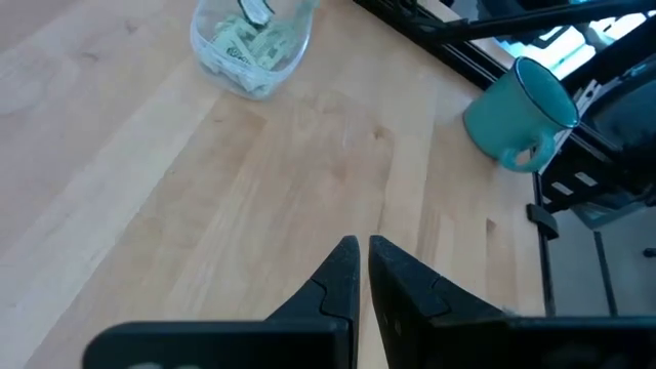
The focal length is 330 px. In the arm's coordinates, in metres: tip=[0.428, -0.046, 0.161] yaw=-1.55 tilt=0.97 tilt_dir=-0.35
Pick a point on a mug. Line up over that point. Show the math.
Mug: at (525, 109)
Where the gripper would land: (240, 318)
Error right in the picture ≈ 0.282 m
Error up in the picture ≈ 0.240 m
Picture right, in the arm's axes = (cos(yaw), sin(yaw)) = (cos(-1.55), sin(-1.55)) = (0.021, -1.000)
Picture up, in the arm's axes = (-sin(yaw), cos(yaw)) = (1.000, 0.021)
Move = error right × picture right + error up × picture up = 0.282 × (0.021, -1.000) + 0.240 × (1.000, 0.021) = (0.246, -0.277) m
Goal = tip + move = (0.428, -0.046) + (0.246, -0.277) = (0.674, -0.323) m
Distance to move = √(0.246² + (-0.277)²) = 0.370 m
Lined up before the move (within 0.02 m)? 0.370 ≥ 0.02, so no
